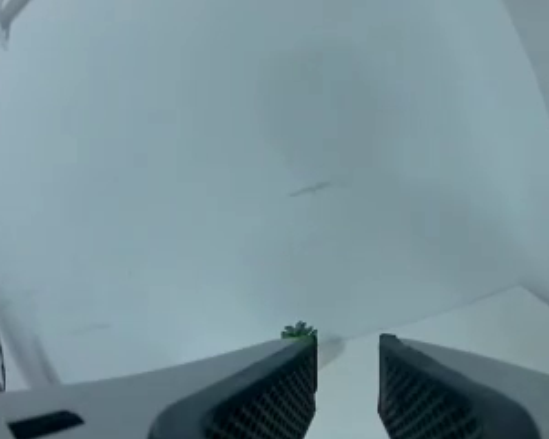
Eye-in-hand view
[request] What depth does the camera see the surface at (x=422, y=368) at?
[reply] about 7.1 centimeters
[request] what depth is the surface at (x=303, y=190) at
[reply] about 49.3 centimeters
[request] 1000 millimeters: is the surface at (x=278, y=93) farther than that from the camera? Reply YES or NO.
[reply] NO
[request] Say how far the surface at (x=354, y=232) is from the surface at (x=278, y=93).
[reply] about 29.1 centimeters
